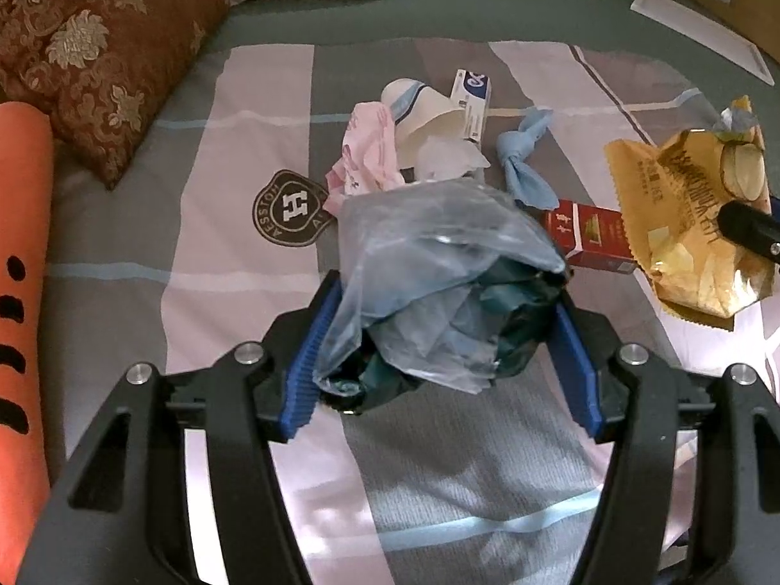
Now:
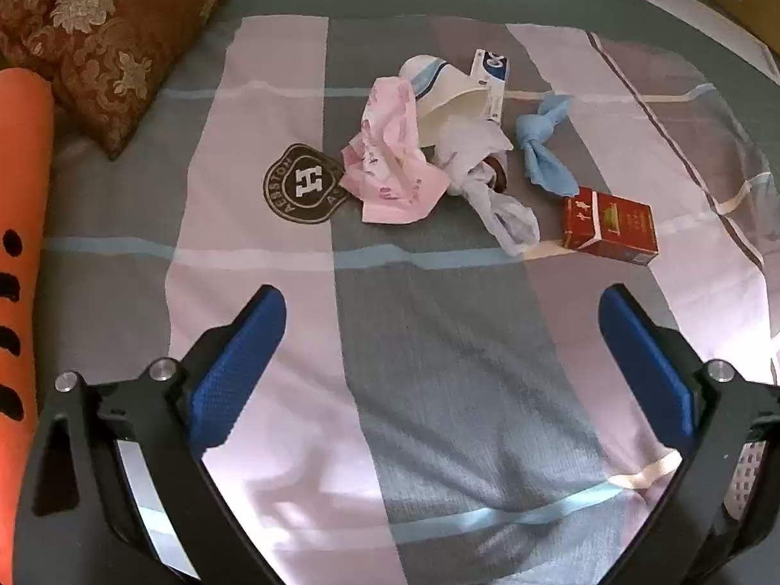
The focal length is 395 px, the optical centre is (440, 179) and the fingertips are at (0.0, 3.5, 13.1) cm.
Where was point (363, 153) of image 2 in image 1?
[344, 177]
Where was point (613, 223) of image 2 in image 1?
[595, 234]
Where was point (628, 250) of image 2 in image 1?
[611, 260]
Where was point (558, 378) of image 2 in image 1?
[542, 389]
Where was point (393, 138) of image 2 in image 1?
[373, 162]
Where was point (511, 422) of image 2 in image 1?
[497, 433]
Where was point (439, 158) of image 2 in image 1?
[417, 179]
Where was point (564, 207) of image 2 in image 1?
[545, 220]
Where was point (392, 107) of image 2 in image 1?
[371, 132]
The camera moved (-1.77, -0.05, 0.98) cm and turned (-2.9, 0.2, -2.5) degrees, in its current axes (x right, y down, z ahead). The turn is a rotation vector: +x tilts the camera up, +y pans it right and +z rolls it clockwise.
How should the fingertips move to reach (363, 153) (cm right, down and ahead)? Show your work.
In image 1: (344, 177)
Lens distortion: small
Corrected for the turn = (344, 177) rotated by (2.9, -0.2, 2.5) degrees = (343, 153)
Disparity in x = 343 - 363 = -20 px
Pixels from centre = 343 - 440 = -97 px
Depth = (focal length * move right - pixels from centre * move ahead) / disparity = (395 * (-1.77) - (-97) * 0.98) / (-20) = (-699.15 - (-95.06)) / (-20) = -604.09 / (-20) = 30.2 cm
Right of the camera = (x - centre x) * depth / focal length = (363 - 440) * 30.2 / 395 = -5.9 cm
Down from the camera = (y - centre y) * depth / focal length = (153 - 179) * 30.2 / 395 = -2.0 cm
Offset = (right, down, depth) - fingertips = (-5.9, -2.0, 30.2) - (0.0, 3.5, 13.1) = (-5.9, -5.5, 17.1) cm
If I closed now, would that point be between the fingertips? no
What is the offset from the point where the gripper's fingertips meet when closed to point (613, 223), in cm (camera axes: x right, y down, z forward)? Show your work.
In image 1: (595, 234)
Lens distortion: too large to triangulate
Depth by eye: about 32.1 cm
Right of the camera: about 15.2 cm
Down from the camera: about 3.8 cm
Offset = (right, down, depth) - fingertips = (15.2, 3.8, 32.1) - (0.0, 3.5, 13.1) = (15.2, 0.3, 19.0) cm
If I closed now, would that point be between the fingertips? no
